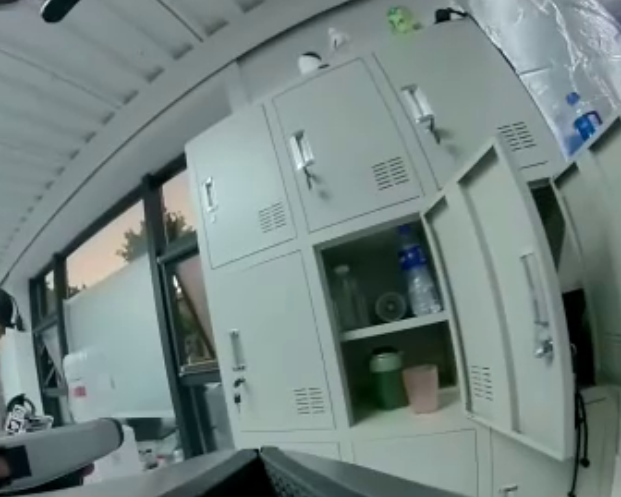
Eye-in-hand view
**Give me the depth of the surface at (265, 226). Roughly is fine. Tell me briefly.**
Roughly 70 centimeters from the viewpoint.

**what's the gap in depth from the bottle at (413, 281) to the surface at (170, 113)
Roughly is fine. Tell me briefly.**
Looks like 91 centimeters.

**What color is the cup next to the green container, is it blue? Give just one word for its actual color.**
Pink

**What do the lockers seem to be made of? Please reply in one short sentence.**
The lockers seem to be made of painted metal.

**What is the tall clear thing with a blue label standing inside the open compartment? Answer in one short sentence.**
It is a plastic drink bottle.

